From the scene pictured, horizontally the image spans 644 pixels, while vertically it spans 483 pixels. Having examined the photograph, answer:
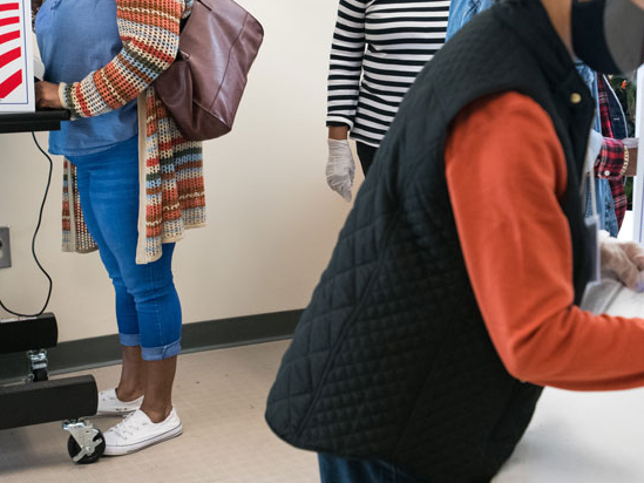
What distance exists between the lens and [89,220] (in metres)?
2.59

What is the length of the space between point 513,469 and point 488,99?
45 centimetres

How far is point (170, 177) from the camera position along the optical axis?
253 cm

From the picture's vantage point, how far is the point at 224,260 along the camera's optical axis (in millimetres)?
3300

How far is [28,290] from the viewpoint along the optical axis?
3.07m

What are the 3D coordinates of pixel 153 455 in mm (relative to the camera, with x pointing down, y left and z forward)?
(550, 433, 2667)

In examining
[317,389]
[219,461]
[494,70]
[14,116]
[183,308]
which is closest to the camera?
[494,70]

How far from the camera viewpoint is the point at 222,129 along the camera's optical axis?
2.48 m

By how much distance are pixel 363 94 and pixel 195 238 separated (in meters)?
0.87

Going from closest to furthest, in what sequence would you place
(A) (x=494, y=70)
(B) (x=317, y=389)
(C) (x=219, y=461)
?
(A) (x=494, y=70) < (B) (x=317, y=389) < (C) (x=219, y=461)

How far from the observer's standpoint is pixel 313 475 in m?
2.53

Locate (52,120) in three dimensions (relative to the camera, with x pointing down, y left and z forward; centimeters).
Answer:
(-27, 60, 226)

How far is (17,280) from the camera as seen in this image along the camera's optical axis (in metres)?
3.05

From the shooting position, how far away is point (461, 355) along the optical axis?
990mm

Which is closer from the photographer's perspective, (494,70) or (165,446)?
(494,70)

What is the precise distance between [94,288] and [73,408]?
660 mm

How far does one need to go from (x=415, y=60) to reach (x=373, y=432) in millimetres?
1644

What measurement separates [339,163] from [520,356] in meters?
1.90

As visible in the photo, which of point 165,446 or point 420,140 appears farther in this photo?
point 165,446

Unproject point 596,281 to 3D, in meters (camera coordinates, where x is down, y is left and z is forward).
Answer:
(0.04, -0.30, 1.07)

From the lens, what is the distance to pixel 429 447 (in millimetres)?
1030

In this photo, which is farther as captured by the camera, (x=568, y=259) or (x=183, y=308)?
(x=183, y=308)

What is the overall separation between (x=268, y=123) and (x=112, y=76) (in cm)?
99
